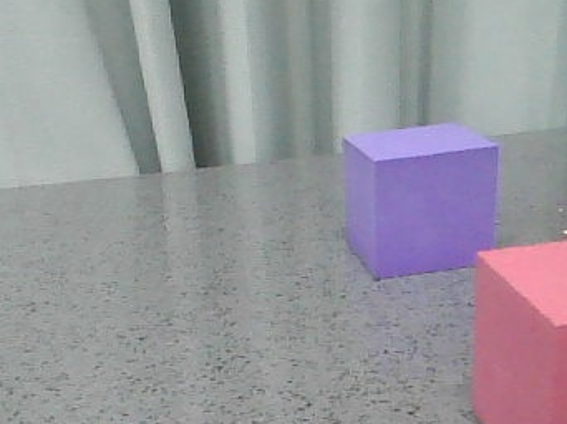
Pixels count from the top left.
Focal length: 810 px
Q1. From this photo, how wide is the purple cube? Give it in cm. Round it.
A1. around 8 centimetres

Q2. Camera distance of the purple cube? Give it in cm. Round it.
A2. around 38 centimetres

